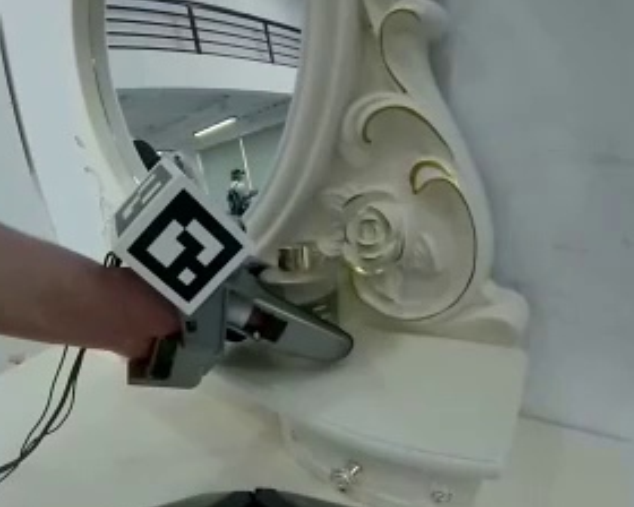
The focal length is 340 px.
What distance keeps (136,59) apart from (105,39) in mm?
3930

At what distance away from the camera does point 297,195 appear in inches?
13.03

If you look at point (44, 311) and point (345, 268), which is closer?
point (44, 311)

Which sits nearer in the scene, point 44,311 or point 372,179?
point 44,311

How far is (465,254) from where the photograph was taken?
0.268 meters

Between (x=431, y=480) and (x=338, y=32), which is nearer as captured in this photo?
(x=431, y=480)

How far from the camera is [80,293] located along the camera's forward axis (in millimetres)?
198

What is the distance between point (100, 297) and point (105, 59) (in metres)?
0.561

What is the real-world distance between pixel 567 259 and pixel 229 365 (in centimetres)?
30.7

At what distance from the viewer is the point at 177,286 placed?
7.95 inches

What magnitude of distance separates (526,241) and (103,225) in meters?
0.704

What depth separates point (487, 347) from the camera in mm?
269

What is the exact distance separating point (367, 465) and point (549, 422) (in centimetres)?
21.2

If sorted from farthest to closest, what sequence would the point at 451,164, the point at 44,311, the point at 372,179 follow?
the point at 372,179 > the point at 451,164 > the point at 44,311

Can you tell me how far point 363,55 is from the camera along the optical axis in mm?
270

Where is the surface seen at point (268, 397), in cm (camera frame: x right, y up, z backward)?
(-3.7, -11.4, -25.5)

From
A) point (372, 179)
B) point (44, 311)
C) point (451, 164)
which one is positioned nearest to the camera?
point (44, 311)

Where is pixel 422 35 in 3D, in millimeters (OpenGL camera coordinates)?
(83, 169, -254)

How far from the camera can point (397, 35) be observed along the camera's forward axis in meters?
0.252

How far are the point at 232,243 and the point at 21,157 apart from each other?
1.283 m

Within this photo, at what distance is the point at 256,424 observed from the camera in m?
0.341

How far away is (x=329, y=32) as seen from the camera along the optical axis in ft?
0.874

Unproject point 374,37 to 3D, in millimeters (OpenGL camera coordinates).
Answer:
(48, 168, -259)
